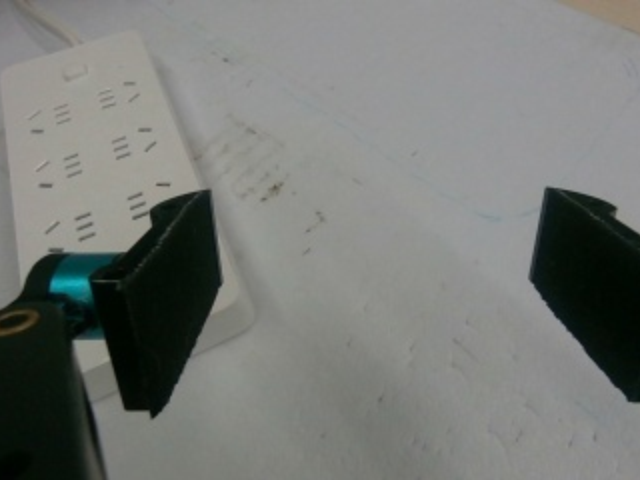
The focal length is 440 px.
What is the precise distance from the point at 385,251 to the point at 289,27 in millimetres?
204

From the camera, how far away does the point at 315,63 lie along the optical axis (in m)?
0.301

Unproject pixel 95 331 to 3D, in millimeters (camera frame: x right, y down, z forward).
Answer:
(-41, 17, 81)

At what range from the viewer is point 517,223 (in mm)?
221

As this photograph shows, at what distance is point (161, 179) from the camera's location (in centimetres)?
21.8

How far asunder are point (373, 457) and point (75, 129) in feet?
0.737

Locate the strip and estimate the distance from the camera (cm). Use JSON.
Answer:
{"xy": [87, 151], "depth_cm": 23.3}

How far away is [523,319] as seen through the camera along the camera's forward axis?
0.638 feet

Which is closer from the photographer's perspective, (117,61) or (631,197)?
(631,197)

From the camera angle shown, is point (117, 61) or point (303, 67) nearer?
point (117, 61)

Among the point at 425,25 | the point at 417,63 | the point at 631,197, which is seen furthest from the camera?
the point at 425,25

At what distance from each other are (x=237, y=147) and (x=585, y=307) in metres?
0.217

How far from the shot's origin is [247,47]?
0.316 m

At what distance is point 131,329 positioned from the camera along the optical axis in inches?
2.88

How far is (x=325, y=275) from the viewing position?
0.215 m

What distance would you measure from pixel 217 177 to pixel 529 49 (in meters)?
0.227

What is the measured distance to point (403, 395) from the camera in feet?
0.599

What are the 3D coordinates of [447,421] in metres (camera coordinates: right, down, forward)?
(0.052, 0.074, 0.176)
